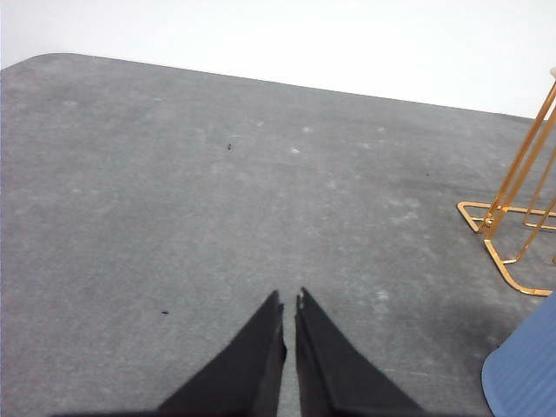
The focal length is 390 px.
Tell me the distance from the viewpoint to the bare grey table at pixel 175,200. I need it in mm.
355
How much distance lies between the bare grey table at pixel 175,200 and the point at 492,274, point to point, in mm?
280
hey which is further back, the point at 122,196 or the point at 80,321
point at 122,196
